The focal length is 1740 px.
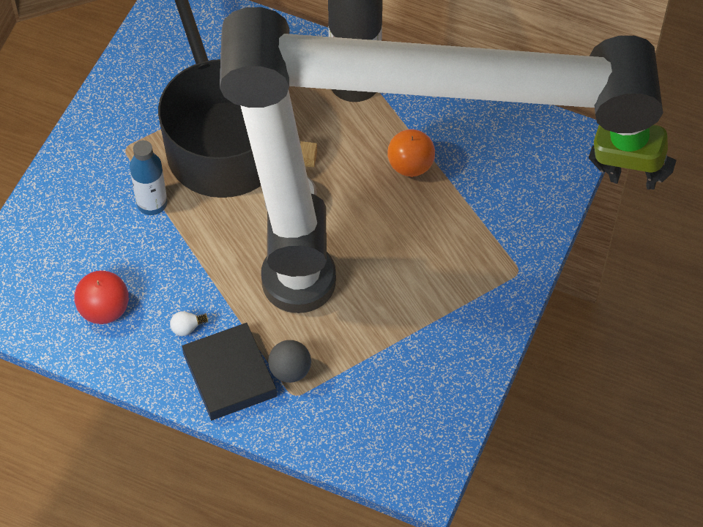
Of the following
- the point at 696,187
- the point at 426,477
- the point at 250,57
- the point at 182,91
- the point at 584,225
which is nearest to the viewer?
the point at 250,57

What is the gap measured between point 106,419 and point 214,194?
31.33 inches

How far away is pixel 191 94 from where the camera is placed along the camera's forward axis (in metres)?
2.905

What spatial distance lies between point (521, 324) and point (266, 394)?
0.418 m

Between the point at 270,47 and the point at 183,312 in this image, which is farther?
the point at 183,312

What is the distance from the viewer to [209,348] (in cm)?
267.7

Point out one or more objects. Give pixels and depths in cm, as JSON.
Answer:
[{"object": "pot", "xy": [205, 126], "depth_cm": 292.7}, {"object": "box", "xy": [229, 371], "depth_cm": 265.6}]

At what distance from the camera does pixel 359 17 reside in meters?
2.770

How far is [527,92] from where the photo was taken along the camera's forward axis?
2300mm

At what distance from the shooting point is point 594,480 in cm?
340.3

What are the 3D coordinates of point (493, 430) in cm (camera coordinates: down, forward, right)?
(33.2, 345.9, 28.1)

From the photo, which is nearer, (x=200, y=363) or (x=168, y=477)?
(x=200, y=363)

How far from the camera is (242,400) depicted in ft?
8.631

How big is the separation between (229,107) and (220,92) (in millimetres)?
33

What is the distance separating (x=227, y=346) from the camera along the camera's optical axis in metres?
2.679

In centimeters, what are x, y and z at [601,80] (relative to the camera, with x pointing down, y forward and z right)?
(-24.1, 230.2, 33.0)

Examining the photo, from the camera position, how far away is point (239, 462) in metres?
3.421

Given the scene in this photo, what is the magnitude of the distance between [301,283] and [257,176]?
0.228 meters
